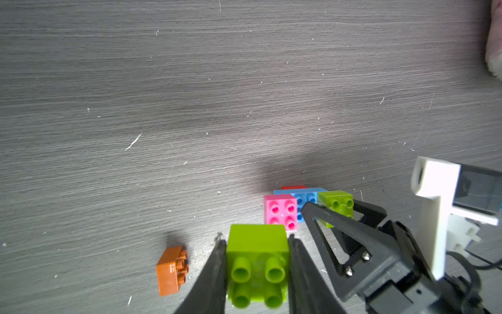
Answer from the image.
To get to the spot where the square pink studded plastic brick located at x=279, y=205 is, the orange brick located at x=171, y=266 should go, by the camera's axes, 11 centimeters to the right, 6 centimeters up and 1 centimeter back.
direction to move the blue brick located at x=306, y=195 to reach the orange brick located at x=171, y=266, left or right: left
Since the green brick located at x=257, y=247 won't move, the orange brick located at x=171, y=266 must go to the right in the image to meet it.
